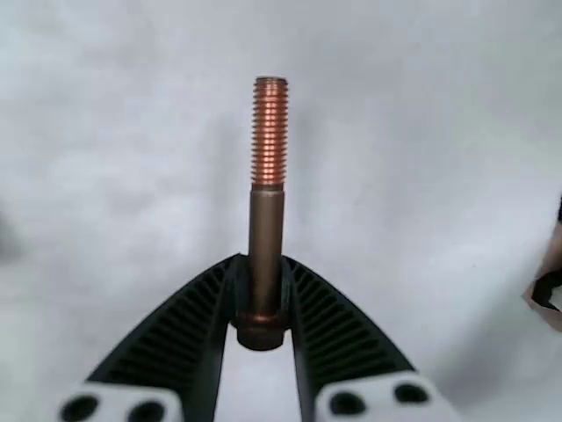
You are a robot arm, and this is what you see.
Depth-wise, of the copper bolt at pixel (268, 168) and point (393, 188), the nearer is the copper bolt at pixel (268, 168).
Between point (478, 400) and point (16, 266), the one that comes first in depth is point (16, 266).
Point (335, 253) sits 19.8 cm from the camera.
In this image, the depth of point (407, 250) is roughly 20.6 cm.
Measured from the camera, point (545, 318) is 25.5 cm away.
Along the camera's viewing axis, point (313, 367) is 8.8 cm out.
